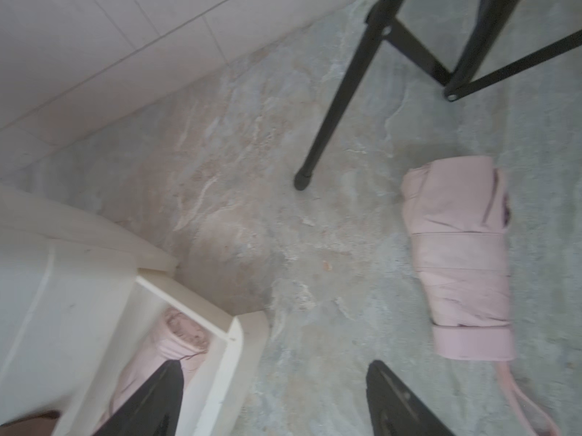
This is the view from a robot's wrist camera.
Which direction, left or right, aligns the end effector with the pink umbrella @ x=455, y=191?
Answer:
right
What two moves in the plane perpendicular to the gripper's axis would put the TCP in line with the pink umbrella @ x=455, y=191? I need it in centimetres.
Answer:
15.4 cm right, then 2.2 cm up
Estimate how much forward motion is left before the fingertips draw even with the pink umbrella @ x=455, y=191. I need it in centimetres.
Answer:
13.8 cm
